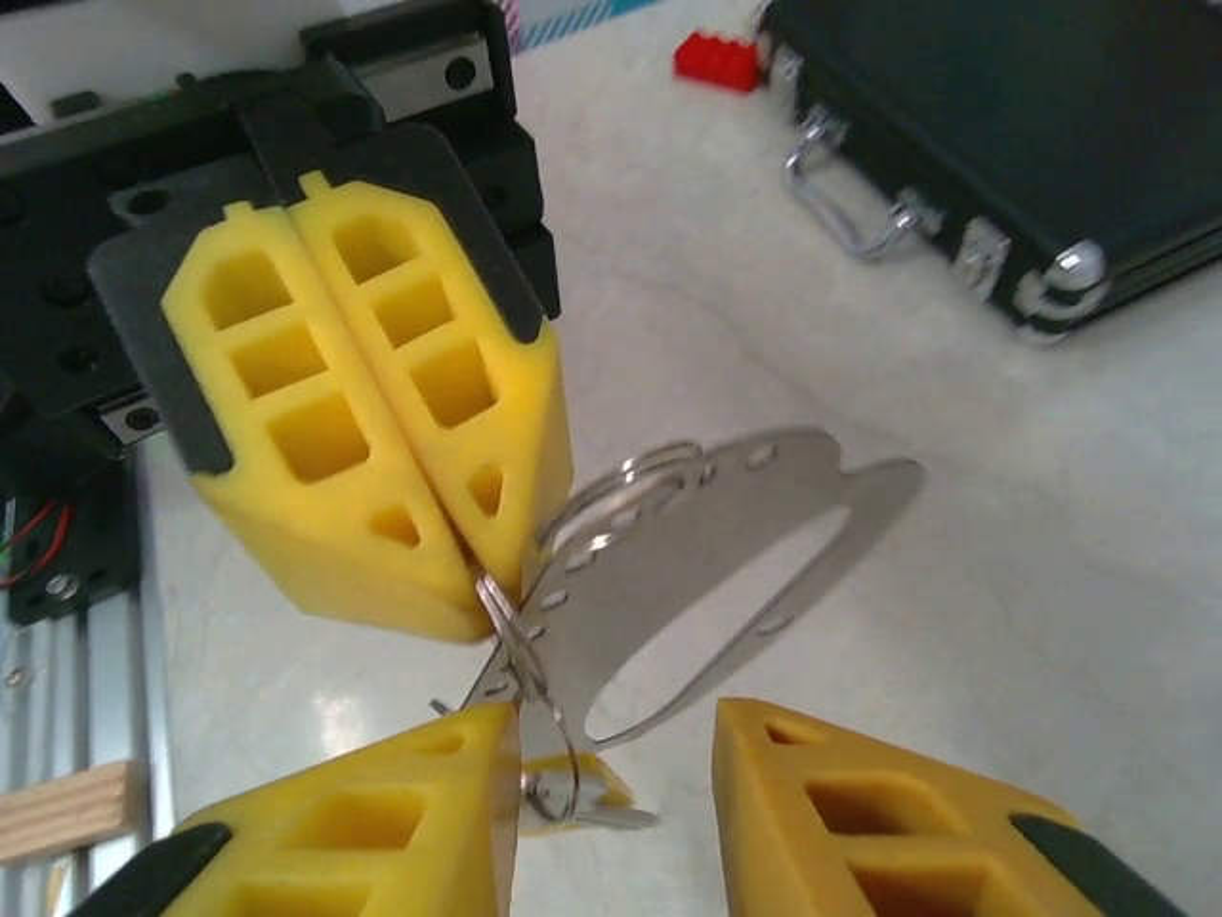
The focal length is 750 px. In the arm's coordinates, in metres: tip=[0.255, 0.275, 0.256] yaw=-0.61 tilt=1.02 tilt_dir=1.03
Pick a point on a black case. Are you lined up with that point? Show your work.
Black case: at (1041, 134)
Where the gripper would land if it went straight down: (678, 871)
Error right in the picture ~ 0.210 m
Error up in the picture ~ 0.333 m
Picture right, in the arm's axes = (cos(yaw), sin(yaw)) = (cos(-0.61), sin(-0.61)) = (0.820, -0.573)
Picture up, in the arm's axes = (-sin(yaw), cos(yaw)) = (0.573, 0.820)
Move = error right * picture right + error up * picture up = 0.210 * (0.820, -0.573) + 0.333 * (0.573, 0.820) = (0.363, 0.153) m
Goal = tip + move = (0.255, 0.275) + (0.363, 0.153) = (0.618, 0.428) m
Length of the move = sqrt(0.363**2 + 0.153**2) = 0.394 m
Lined up (within 0.02 m)? 0.394 >= 0.02, so no
